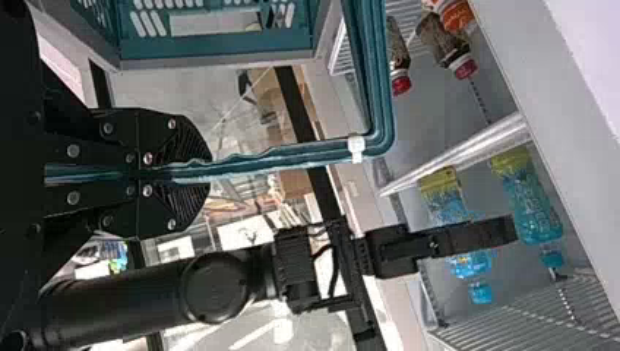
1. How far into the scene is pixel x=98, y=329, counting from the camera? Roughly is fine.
Pixel x=98, y=329 sits about 0.32 metres away.
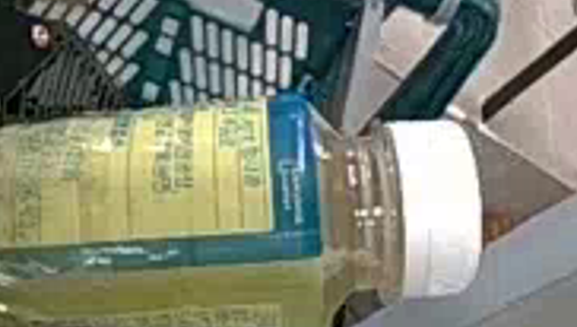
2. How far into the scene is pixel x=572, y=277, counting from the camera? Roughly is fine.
Pixel x=572, y=277 sits about 0.26 metres away.
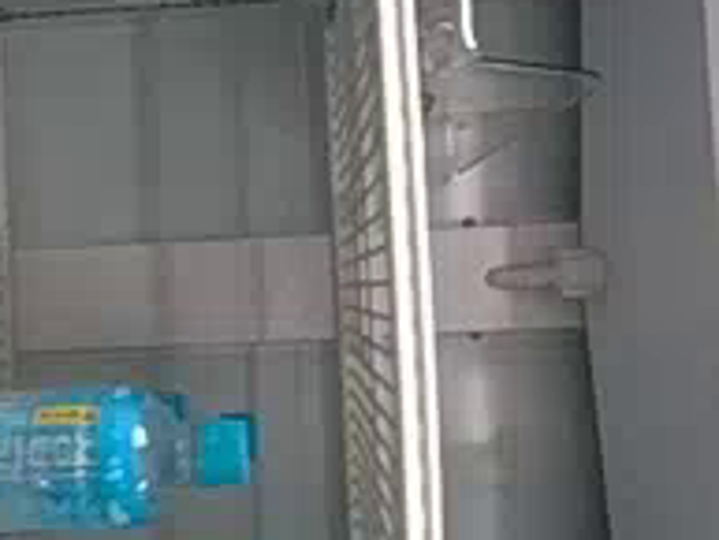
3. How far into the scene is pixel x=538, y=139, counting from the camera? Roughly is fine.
Pixel x=538, y=139 sits about 0.69 metres away.
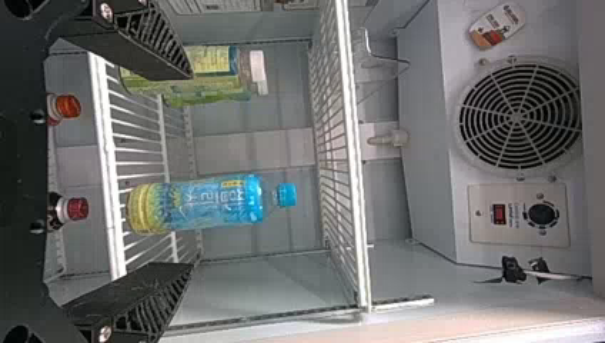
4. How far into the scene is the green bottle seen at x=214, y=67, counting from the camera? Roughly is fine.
The green bottle seen at x=214, y=67 sits about 0.39 metres away.
